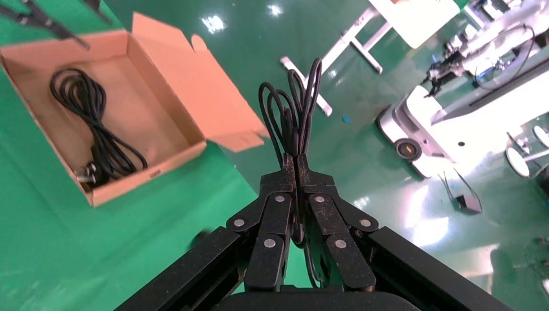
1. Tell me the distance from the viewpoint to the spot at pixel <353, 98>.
2.07 metres
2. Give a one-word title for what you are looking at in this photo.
Workshop
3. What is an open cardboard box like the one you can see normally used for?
It is normally used for packing, storing or shipping things.
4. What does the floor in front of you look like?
The floor is green and shiny, with bright reflections of lights on it.
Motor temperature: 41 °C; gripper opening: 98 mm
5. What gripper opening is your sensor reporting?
My sensor reports a gripper opening of 98 mm.
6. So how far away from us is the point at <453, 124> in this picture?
1.64 metres
